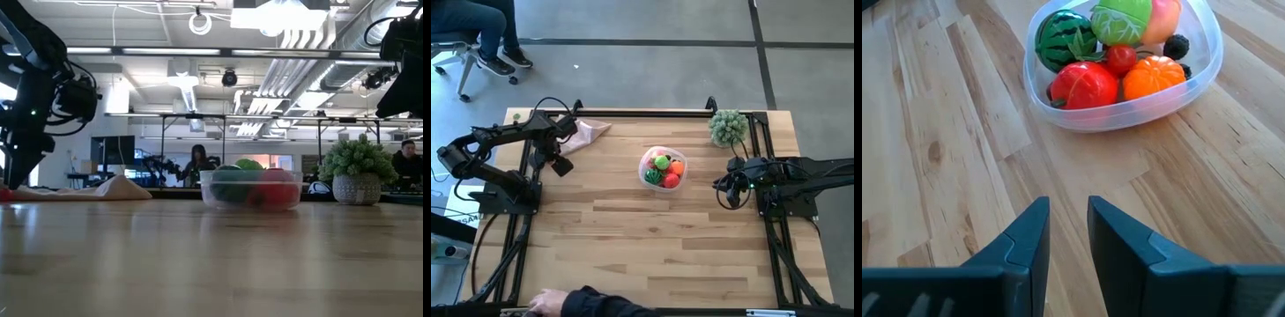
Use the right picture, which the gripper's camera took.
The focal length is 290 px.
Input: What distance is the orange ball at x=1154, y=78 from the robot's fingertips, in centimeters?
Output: 19.3
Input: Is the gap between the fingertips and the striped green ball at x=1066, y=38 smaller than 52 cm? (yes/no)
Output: yes
